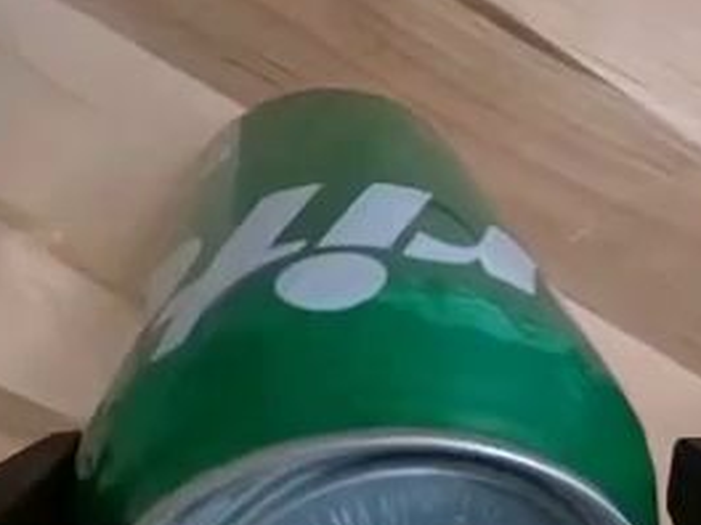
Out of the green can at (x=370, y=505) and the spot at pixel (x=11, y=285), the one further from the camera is the spot at pixel (x=11, y=285).
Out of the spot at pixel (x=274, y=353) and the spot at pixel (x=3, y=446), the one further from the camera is the spot at pixel (x=3, y=446).
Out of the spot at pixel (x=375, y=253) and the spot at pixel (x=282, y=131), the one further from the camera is the spot at pixel (x=282, y=131).
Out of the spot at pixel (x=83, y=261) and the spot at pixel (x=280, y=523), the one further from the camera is the spot at pixel (x=83, y=261).
